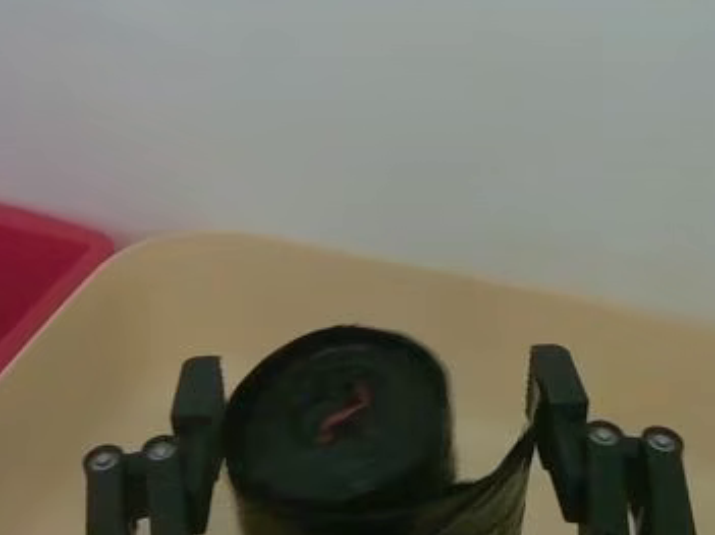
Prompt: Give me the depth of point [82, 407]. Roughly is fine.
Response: 33cm

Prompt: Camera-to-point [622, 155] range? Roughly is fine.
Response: 31cm

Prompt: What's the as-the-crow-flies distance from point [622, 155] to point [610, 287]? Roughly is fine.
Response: 6cm

